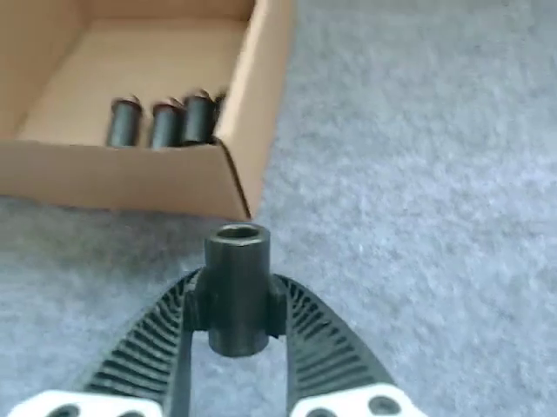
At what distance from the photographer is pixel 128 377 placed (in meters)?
0.080

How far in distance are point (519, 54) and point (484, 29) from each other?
3.1 cm

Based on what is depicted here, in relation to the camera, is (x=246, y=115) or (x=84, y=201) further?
(x=84, y=201)

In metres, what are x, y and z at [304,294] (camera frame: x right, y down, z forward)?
(0.008, 0.026, 0.110)

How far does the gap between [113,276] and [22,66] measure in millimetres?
176

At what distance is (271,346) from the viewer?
0.178 metres

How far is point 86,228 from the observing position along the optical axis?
0.735ft

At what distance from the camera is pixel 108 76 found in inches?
11.69

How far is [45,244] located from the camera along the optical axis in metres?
0.223

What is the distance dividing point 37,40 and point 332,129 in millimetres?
223

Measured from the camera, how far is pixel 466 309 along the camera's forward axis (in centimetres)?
17.7

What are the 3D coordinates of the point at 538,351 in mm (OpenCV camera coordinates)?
(110, 62, 165)

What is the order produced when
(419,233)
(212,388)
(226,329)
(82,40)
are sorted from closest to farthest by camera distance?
(226,329)
(212,388)
(419,233)
(82,40)

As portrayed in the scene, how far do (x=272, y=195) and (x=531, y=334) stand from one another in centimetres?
13.6

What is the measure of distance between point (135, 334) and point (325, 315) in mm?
46

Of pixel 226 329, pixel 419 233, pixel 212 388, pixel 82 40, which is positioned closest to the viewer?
pixel 226 329

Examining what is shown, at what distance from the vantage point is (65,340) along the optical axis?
0.190 m

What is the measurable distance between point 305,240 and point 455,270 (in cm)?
7.2

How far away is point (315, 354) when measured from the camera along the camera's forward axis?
0.293 ft

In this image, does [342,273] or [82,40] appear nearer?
[342,273]

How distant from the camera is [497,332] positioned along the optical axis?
6.73 inches

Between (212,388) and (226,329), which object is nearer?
(226,329)

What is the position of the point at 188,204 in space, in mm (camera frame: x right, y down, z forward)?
(-44, 1, 204)
